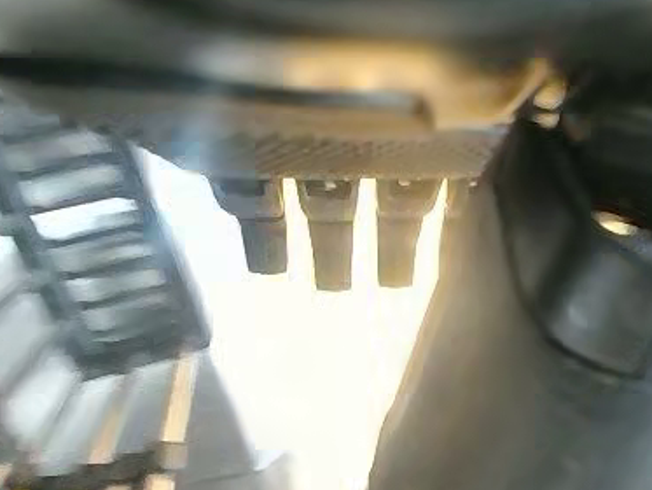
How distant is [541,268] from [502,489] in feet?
0.091

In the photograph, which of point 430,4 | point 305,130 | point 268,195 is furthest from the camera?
point 268,195

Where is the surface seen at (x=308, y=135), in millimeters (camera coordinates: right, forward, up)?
(-2, 74, 14)

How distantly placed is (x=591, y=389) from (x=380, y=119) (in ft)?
0.130

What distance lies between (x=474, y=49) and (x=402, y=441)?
0.156 ft

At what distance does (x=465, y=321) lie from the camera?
0.060 metres

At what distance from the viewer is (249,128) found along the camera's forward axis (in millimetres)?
73

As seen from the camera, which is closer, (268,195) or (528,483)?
(528,483)

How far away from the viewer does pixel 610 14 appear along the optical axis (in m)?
0.046

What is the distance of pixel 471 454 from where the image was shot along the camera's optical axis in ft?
0.197

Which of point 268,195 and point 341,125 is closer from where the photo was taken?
point 341,125

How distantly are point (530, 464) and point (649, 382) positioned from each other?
0.64 inches

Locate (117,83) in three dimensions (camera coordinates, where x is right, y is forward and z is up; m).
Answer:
(-0.022, 0.065, 0.017)

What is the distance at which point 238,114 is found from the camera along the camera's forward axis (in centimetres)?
6.9

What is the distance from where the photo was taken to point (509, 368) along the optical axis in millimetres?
56

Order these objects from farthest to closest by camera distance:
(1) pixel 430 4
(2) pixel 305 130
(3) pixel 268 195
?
(3) pixel 268 195 → (2) pixel 305 130 → (1) pixel 430 4

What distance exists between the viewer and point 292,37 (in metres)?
0.054

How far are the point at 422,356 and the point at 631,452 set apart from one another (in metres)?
0.027

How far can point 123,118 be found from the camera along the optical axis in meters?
0.073

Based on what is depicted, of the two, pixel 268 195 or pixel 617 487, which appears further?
pixel 268 195

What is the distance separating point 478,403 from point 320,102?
0.128 ft

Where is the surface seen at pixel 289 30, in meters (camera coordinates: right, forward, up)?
(-0.003, 0.054, 0.019)

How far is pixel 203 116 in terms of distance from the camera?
70 mm
